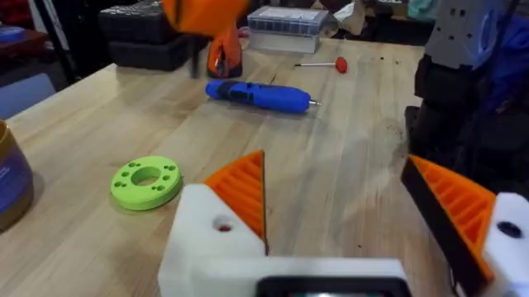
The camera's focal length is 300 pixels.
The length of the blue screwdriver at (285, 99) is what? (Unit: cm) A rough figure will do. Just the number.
23
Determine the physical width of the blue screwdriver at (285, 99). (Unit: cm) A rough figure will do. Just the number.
4
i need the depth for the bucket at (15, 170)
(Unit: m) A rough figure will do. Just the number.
0.35
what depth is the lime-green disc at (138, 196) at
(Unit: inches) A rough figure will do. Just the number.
14
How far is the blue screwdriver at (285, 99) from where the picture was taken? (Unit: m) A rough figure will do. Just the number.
0.54
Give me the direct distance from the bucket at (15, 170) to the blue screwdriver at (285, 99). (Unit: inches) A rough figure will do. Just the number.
16
